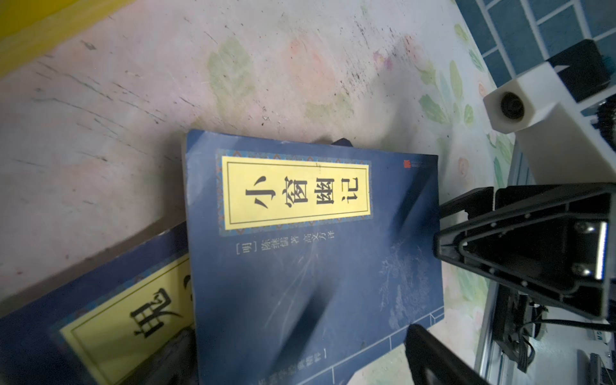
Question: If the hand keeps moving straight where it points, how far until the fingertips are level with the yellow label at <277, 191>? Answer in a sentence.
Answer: I'd say 3.5 centimetres.

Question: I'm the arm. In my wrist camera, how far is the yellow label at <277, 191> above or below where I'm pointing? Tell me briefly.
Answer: About 4.9 centimetres up.

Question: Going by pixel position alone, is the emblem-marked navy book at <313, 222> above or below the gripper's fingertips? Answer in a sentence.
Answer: In the camera image, the emblem-marked navy book at <313, 222> is above the gripper's fingertips.

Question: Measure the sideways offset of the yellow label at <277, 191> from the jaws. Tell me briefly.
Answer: Estimate: 1.0 centimetres to the left.

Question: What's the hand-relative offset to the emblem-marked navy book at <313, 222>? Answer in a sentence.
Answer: 0.8 centimetres to the right, 3.1 centimetres up and 3.7 centimetres forward to get there.

